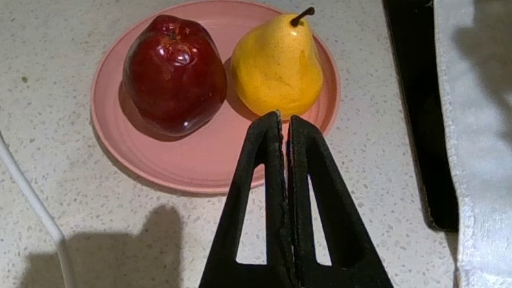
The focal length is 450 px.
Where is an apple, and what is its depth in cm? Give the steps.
Pixel: (174, 69)
Opposite edges: (146, 28), (205, 124)
Size in pixels = sqrt((205 - 146)^2 + (124 - 28)^2) = 113 px
Physical size ≈ 8.2 cm
Distance from the camera = focal length * physical size / size in pixels = 450 * 8.2 / 113 = 32.7 cm
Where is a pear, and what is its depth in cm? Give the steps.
Pixel: (275, 62)
Opposite edges: (231, 71), (319, 60)
Size in pixels = sqrt((319 - 231)^2 + (71 - 60)^2) = 89 px
Physical size ≈ 6.7 cm
Distance from the camera = focal length * physical size / size in pixels = 450 * 6.7 / 89 = 33.9 cm
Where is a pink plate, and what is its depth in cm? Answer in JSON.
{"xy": [189, 163], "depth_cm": 35.2}
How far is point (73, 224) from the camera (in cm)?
33.1
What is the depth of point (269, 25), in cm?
31.6
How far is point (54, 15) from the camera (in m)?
0.455
